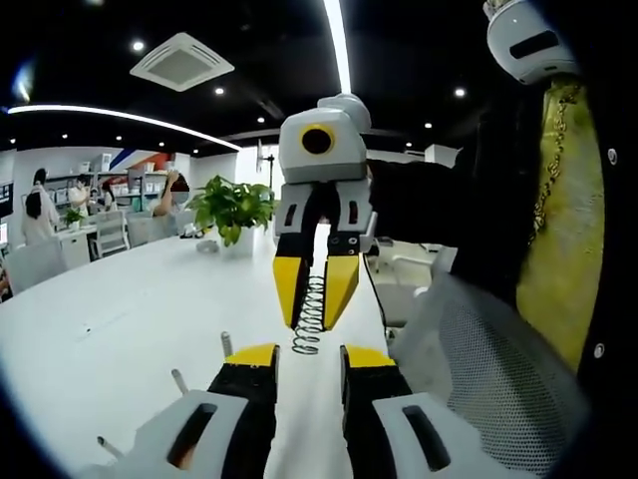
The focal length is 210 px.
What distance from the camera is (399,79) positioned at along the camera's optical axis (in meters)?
2.09

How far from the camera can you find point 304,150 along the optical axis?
16.0cm

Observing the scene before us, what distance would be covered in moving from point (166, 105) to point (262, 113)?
2051 millimetres

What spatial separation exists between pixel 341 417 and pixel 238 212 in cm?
70.8

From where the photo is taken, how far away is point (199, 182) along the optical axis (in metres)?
5.75

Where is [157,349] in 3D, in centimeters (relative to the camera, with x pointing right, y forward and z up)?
(-27.2, 26.3, -17.5)

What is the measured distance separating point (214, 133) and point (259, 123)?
1303mm

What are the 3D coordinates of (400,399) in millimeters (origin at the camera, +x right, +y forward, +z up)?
(29, 53, -51)

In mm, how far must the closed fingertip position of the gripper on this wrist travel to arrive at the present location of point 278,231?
92

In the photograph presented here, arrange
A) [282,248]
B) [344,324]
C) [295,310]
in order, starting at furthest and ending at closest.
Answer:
1. [344,324]
2. [282,248]
3. [295,310]

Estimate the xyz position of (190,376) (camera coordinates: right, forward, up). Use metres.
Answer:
(-0.180, 0.231, -0.187)

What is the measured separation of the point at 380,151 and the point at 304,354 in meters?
5.57

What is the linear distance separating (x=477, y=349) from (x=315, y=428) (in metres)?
0.21

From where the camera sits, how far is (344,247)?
0.14 meters

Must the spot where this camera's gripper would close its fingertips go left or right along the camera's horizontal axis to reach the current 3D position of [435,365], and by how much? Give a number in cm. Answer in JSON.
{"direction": "right", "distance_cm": 16.3}

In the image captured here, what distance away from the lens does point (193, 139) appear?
4.76m

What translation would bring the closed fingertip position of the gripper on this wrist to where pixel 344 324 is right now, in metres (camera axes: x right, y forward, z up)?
(0.061, 0.296, -0.096)

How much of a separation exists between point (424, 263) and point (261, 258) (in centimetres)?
108.5

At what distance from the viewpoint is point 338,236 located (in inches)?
5.86

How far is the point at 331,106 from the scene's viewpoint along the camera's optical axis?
161mm

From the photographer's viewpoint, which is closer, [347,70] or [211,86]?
[347,70]

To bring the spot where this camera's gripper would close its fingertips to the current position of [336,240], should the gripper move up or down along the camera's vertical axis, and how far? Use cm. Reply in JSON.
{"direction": "up", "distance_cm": 6.4}

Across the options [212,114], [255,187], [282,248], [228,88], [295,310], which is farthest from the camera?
[212,114]

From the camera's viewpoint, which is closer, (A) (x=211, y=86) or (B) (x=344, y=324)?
(B) (x=344, y=324)

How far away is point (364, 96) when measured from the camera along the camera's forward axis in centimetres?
274.8

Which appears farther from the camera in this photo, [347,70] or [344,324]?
[347,70]

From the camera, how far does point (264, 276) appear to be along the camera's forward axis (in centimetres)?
65.0
